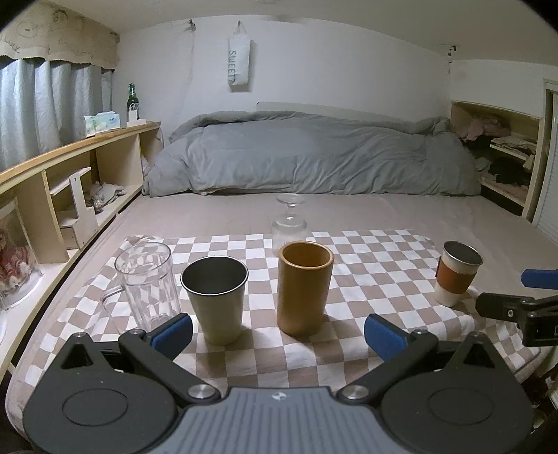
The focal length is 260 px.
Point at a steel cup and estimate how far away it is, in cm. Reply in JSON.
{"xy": [215, 299], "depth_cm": 28.3}
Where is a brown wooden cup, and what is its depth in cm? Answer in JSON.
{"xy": [304, 286], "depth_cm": 31.4}
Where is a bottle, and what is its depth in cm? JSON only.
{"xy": [133, 101], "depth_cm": 109.0}
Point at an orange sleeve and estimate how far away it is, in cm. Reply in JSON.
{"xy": [457, 276], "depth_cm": 36.3}
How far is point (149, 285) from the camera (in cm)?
27.4
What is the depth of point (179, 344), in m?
0.123
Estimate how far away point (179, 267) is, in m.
0.491
